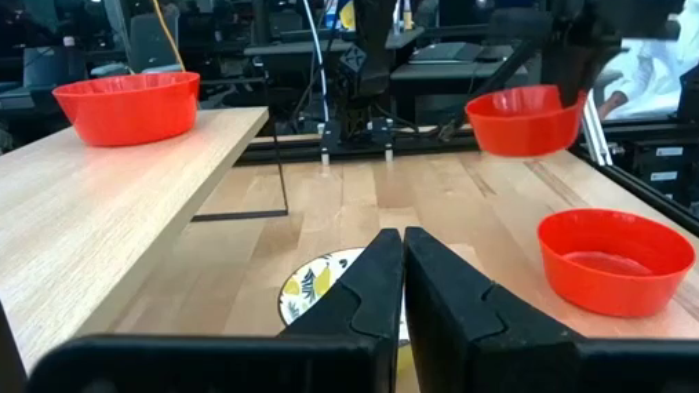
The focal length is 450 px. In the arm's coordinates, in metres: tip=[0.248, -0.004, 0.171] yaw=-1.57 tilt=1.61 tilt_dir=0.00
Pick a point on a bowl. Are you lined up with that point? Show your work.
Bowl: at (521, 122)
Going straight down, the gripper lands: below the picture
Error right in the picture ≈ 0.139 m
Error up in the picture ≈ 0.323 m
Picture right, in the arm's axes = (cos(yaw), sin(yaw)) = (cos(-1.57), sin(-1.57)) = (0.001, -1.000)
Picture up, in the arm's axes = (-sin(yaw), cos(yaw)) = (1.000, 0.001)
Move = error right × picture right + error up × picture up = 0.139 × (0.001, -1.000) + 0.323 × (1.000, 0.001) = (0.323, -0.139) m
New position = tip + move = (0.248, -0.004) + (0.323, -0.139) = (0.571, -0.143) m
Length of the move = √(0.323² + (-0.139)²) = 0.352 m
Lined up (within 0.02 m)? 0.352 ≥ 0.02, so no
